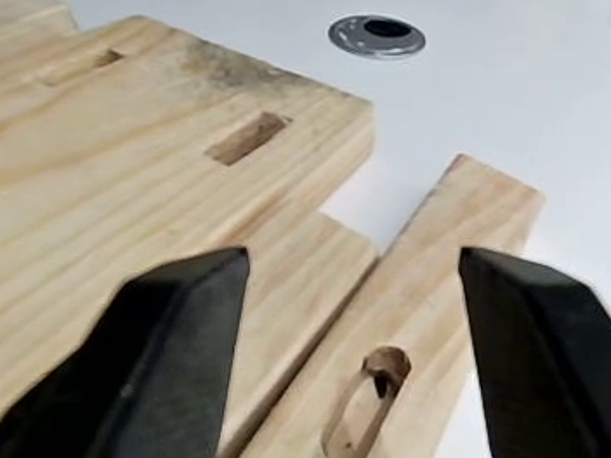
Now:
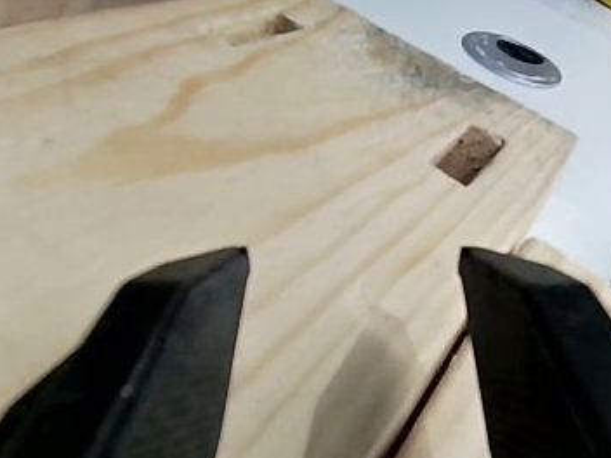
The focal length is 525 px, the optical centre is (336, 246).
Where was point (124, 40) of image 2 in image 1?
out of view
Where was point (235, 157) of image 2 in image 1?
[16, 178]
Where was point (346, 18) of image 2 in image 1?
[174, 39]
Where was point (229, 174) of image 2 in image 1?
[6, 193]
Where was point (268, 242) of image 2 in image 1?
[18, 239]
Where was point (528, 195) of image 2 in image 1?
[290, 163]
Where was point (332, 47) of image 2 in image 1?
[147, 69]
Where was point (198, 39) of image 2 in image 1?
[19, 87]
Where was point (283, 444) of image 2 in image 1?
out of view
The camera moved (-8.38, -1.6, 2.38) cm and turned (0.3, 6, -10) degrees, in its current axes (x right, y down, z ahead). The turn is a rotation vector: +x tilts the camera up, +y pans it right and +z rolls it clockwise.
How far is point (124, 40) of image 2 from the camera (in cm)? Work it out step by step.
In image 1: out of view, so can't triangulate
Depth ≈ 14.7 cm
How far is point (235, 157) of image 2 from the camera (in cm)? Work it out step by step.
In image 1: (16, 178)
Lens distortion: small
With the camera's turn undone = (16, 178) rotated by (-0.3, -6, 10) degrees = (-46, 113)
Disparity in x = -46 - 235 = -281 px
Pixels from centre = -46 - 336 = -382 px
Depth = (focal length * move right - pixels from centre * move ahead) / disparity = (525 * (-8.38) - (-382) * 2.38) / (-281) = (-4399.5 - (-909.16)) / (-281) = -3490.34 / (-281) = 12.4 cm
